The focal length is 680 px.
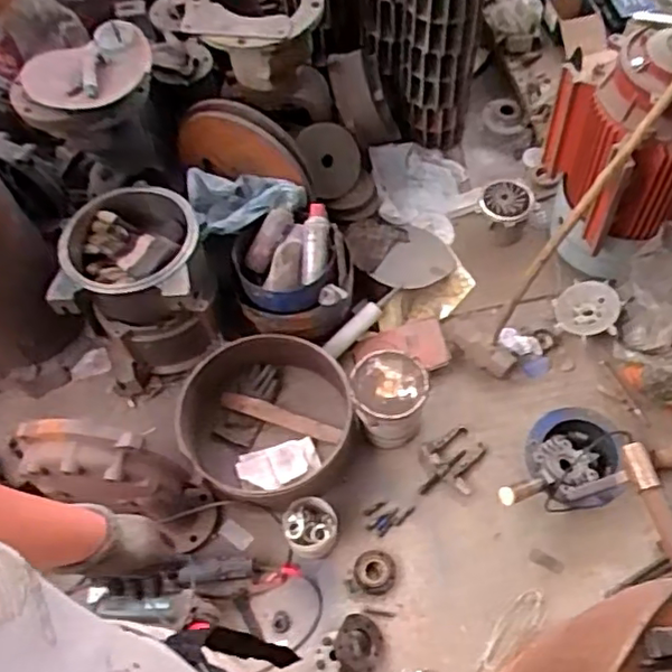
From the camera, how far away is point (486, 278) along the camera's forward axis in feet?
6.662

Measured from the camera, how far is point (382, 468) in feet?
5.521

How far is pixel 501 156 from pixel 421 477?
3.694 ft

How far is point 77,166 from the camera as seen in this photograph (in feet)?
7.022

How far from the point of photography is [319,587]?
154.6cm

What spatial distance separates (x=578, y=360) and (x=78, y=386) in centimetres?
137.7

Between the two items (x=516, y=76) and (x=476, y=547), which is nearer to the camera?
(x=476, y=547)

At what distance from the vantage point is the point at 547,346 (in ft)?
6.020

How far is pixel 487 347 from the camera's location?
5.771ft

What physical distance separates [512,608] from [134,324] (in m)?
1.154

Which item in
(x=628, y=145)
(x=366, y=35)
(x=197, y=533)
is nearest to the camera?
(x=628, y=145)

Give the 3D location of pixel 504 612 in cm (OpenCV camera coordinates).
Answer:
(38.9, 63.8, 148.8)

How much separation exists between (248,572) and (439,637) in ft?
1.537

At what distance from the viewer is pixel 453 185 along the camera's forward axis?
218.2 cm

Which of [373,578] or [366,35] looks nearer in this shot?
[373,578]

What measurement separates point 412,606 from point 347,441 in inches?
17.21

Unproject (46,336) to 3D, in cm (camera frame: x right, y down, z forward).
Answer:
(-75.7, 0.7, 184.8)

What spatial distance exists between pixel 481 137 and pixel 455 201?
294mm

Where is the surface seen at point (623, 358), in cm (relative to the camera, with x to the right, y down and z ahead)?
(76.4, 6.1, 174.3)

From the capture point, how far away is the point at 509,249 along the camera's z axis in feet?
6.535

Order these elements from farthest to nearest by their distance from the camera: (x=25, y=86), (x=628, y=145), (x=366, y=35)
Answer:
(x=366, y=35) > (x=25, y=86) > (x=628, y=145)

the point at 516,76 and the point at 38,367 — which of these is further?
the point at 516,76

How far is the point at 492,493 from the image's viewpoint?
5.316ft
